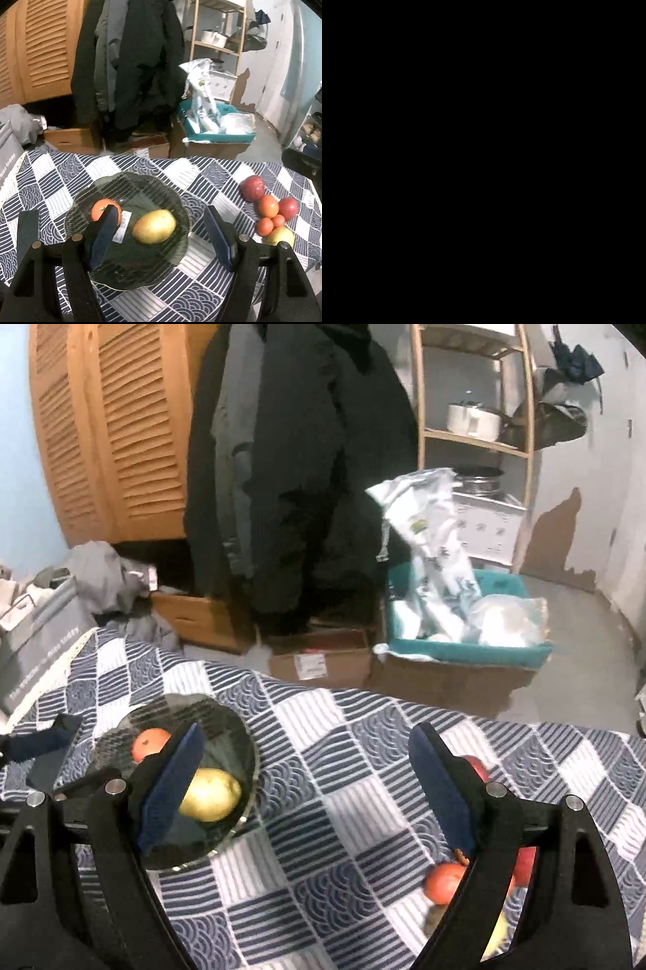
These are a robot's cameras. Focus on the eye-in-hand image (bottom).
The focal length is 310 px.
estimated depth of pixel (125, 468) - 62.2 centimeters
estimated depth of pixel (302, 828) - 27.7 centimeters
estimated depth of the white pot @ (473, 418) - 53.0 centimeters
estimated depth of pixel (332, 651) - 80.0 centimeters
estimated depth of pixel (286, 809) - 29.3 centimeters
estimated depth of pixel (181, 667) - 45.0 centimeters
